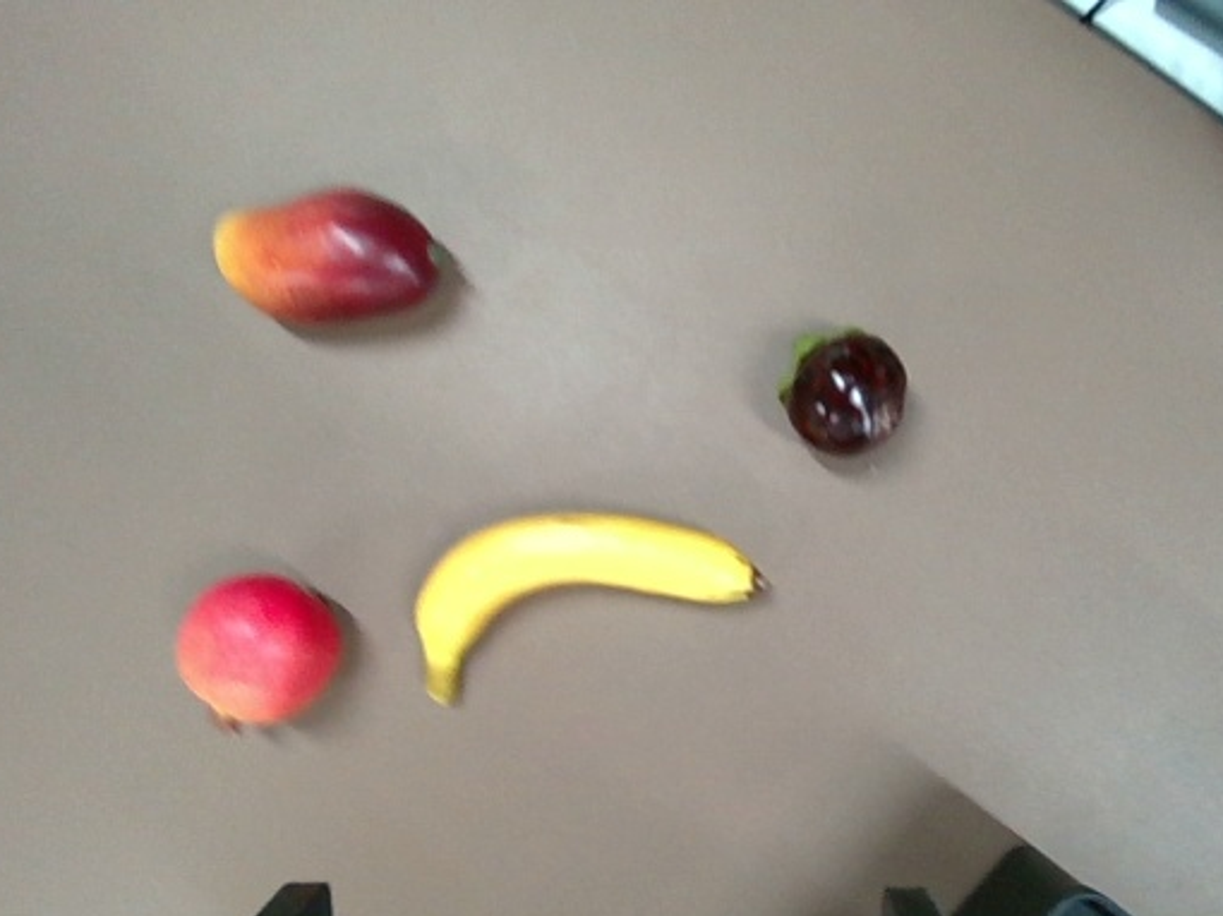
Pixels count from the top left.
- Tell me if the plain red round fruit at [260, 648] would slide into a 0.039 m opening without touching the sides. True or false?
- False
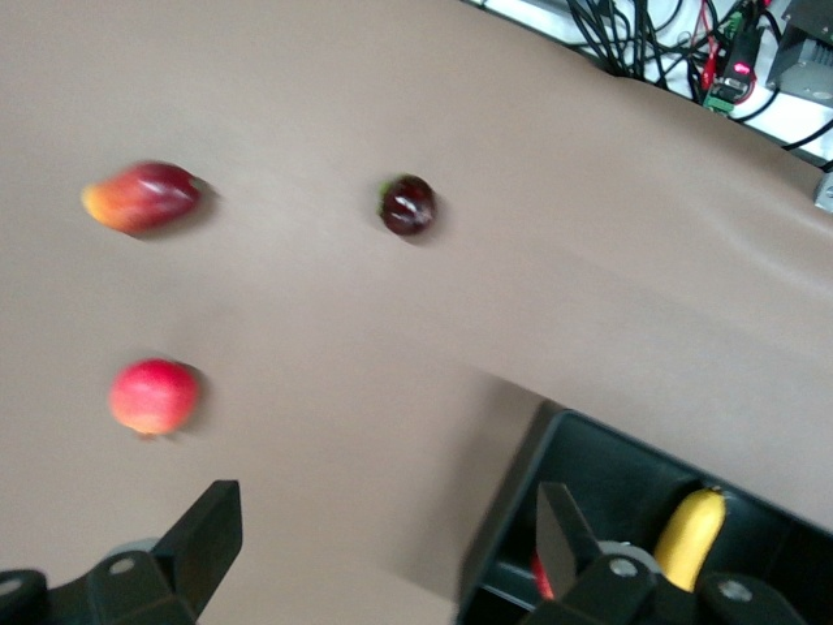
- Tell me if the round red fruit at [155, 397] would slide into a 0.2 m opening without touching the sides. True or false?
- True
